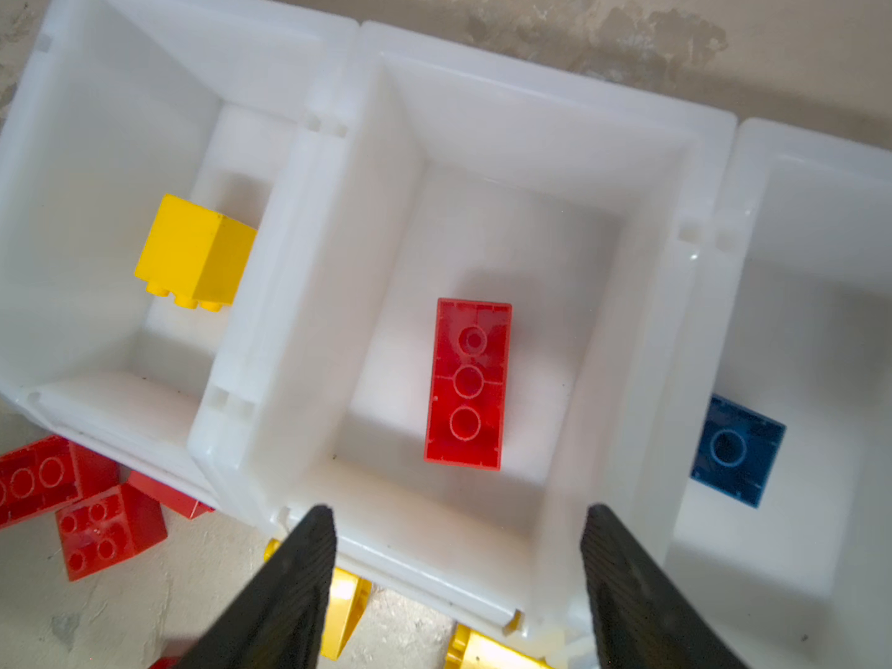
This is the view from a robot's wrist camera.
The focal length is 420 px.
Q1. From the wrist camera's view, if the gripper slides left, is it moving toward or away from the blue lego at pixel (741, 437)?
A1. away from

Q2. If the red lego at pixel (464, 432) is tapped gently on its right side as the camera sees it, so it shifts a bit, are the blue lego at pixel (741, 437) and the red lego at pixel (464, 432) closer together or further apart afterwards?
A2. further apart

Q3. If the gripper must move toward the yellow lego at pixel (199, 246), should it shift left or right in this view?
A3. left

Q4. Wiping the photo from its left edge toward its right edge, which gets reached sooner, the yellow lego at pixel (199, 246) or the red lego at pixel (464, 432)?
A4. the yellow lego

